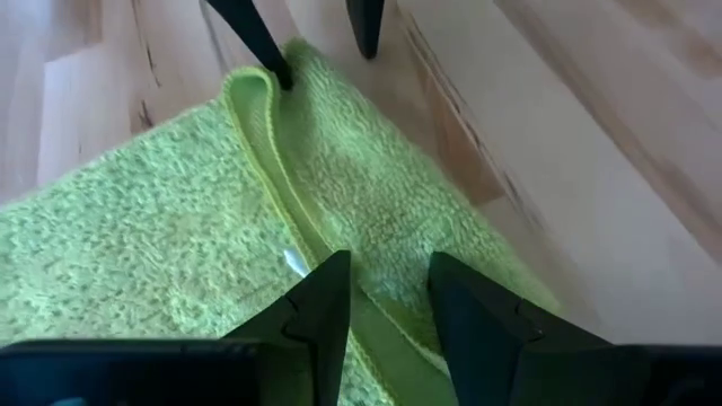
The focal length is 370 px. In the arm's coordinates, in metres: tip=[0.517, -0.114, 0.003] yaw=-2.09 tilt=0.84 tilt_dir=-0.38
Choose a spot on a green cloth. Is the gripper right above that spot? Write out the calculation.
Green cloth: pixel (143, 246)
Spot straight below the gripper: (397, 269)
Gap right in the image ≈ -0.086 m
Gap up in the image ≈ 0.012 m
Image right, in the arm's axes = (cos(yaw), sin(yaw)) = (cos(-2.09), sin(-2.09)) = (-0.496, -0.868)
Image up, in the arm's axes = (-sin(yaw), cos(yaw)) = (0.868, -0.496)
Move = gap right × image right + gap up × image up = -0.086 × (-0.496, -0.868) + 0.012 × (0.868, -0.496) = (0.053, 0.069) m
Target = tip + move = (0.517, -0.114) + (0.053, 0.069) = (0.570, -0.045) m
Distance to move = √(0.053² + 0.069²) = 0.087 m
Lined up (within 0.02 m)? 0.087 ≥ 0.02, so no
